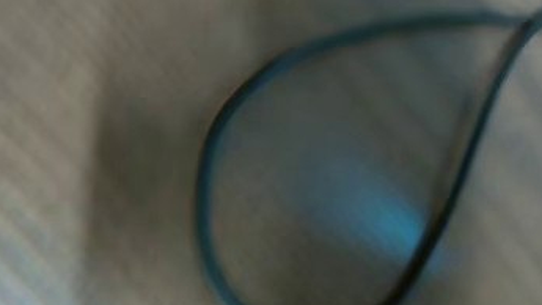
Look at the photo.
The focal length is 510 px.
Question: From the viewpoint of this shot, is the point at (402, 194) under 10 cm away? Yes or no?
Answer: No.

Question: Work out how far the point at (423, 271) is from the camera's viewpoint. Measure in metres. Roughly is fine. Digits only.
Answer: 0.22

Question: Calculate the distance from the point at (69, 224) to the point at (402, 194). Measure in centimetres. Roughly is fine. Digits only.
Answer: 14

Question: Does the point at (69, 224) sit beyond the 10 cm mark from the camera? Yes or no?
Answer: Yes.

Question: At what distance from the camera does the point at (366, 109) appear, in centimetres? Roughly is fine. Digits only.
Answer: 22

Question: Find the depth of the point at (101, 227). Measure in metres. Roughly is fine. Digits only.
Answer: 0.18

